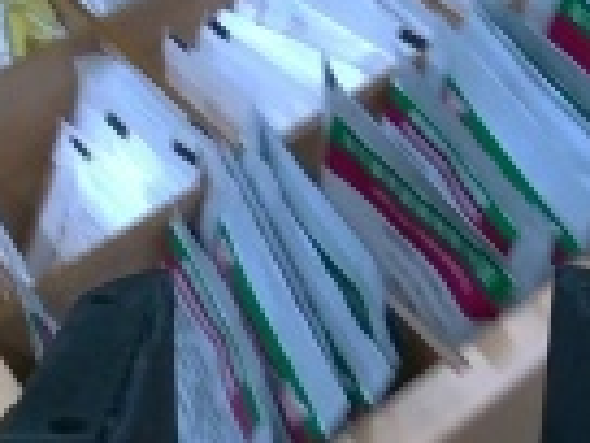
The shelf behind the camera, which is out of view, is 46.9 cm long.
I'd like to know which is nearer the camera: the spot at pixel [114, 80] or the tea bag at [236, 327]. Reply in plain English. The tea bag at [236, 327] is nearer the lens.
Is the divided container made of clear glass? No, it looks like brown wood.
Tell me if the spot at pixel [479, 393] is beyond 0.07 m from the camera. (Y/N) Y
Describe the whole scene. A wooden box with divided compartments holds rows of thin, flat packets standing on edge. Some packets are mostly white, while others have coloured bands. Dark gripper fingers show at the lower left and right edges, and the picture is blurry.
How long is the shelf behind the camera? The shelf behind the camera is 46.9 cm long.
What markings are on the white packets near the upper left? They have small dark rectangular marks near their top edges.
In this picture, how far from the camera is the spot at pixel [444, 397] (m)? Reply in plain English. The depth is 0.172 m.
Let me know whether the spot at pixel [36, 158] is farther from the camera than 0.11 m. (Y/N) Y
